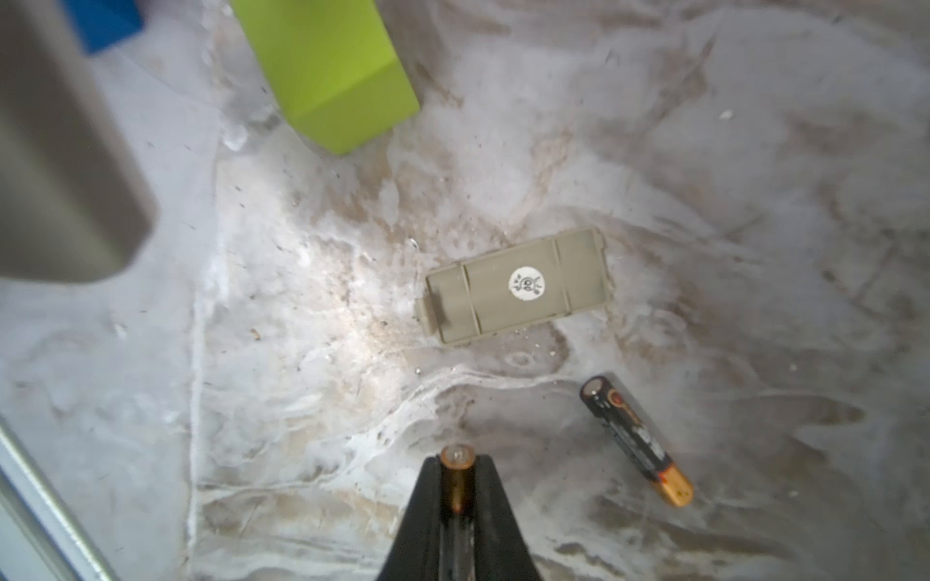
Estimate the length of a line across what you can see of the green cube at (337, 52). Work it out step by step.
Real size: about 2.9 cm
Endpoints: (269, 85), (385, 30)
Size in the image = sqrt((385 - 269)^2 + (85 - 30)^2) = 128 px
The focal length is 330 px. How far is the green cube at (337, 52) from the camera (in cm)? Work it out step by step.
Distance from the camera = focal length * real size / size in the image = 330 * 2.9 / 128 = 7.5 cm
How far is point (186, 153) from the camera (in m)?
0.108
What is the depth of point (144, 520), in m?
0.125
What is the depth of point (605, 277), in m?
0.101
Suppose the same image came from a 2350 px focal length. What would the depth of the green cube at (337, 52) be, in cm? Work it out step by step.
Distance from the camera = focal length * real size / size in the image = 2350 * 2.9 / 128 = 53.2 cm
